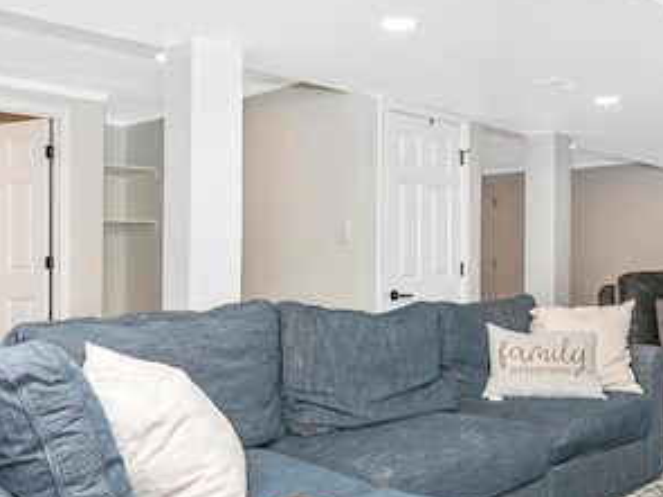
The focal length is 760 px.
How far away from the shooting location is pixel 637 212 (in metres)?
8.32

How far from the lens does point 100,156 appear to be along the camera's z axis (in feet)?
18.3

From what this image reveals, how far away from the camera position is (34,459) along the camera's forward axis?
1513 millimetres

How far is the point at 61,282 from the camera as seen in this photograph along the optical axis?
17.5 ft

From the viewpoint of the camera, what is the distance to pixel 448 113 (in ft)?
17.3

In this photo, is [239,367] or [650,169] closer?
[239,367]

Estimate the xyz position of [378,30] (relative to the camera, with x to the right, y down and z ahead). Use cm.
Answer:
(22, -96, 337)

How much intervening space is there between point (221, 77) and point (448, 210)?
2142mm

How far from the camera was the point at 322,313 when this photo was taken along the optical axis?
3.00 meters

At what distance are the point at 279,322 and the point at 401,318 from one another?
65cm

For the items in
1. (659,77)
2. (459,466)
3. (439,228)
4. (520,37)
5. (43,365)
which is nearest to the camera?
(43,365)

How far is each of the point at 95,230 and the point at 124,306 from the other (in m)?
1.29

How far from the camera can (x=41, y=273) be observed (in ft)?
17.4

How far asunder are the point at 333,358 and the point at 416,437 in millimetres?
448

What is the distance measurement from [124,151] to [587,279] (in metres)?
5.37

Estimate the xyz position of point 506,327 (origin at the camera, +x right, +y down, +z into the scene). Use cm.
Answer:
(90, 40, 375)

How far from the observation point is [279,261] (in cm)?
531

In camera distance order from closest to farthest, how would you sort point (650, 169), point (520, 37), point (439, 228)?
point (520, 37) < point (439, 228) < point (650, 169)

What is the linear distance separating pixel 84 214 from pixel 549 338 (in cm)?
339

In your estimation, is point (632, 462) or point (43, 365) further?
point (632, 462)

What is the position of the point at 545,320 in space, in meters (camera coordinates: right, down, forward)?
(1.10, 0.37, 3.77)

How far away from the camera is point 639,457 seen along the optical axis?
345cm

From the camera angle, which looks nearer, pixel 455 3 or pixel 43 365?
pixel 43 365
